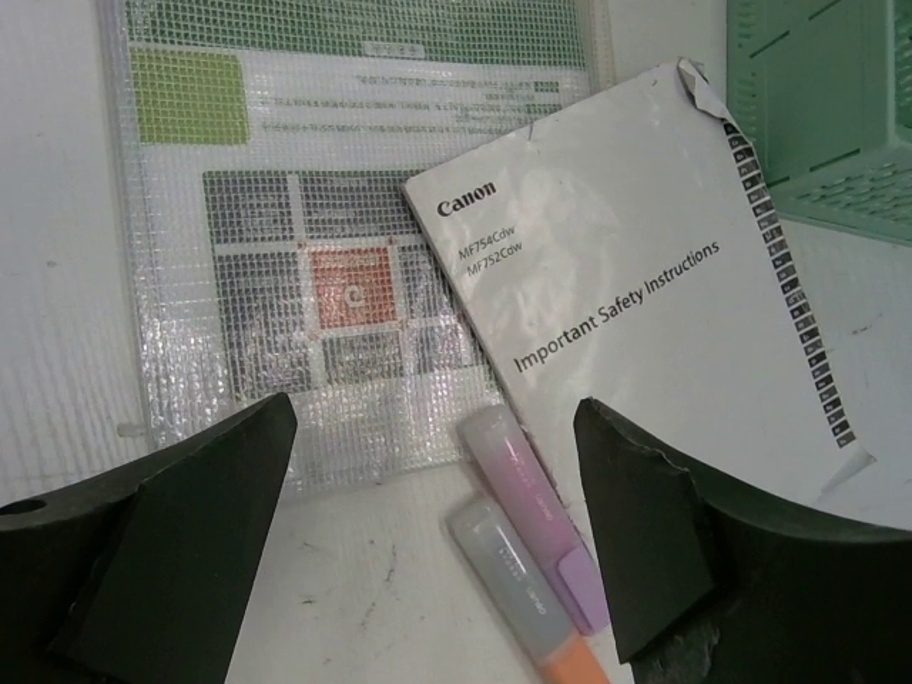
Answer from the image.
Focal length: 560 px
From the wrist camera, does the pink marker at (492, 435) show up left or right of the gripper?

right

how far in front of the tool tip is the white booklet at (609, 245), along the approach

129 mm

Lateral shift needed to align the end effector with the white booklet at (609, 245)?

80 mm to the right

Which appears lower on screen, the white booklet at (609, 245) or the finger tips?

the finger tips

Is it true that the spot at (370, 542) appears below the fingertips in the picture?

yes

